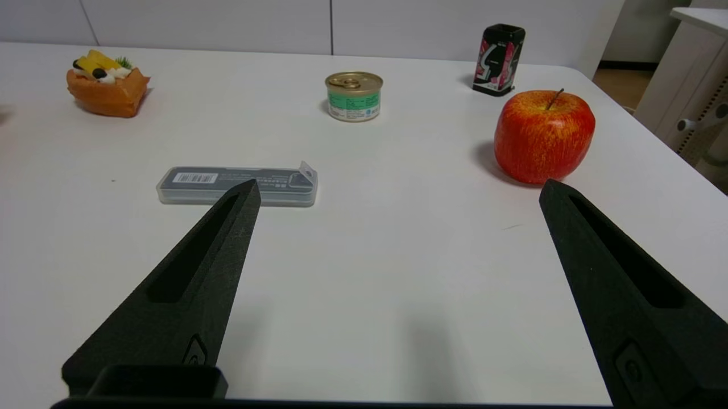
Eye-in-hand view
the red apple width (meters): 0.072
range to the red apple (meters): 0.286
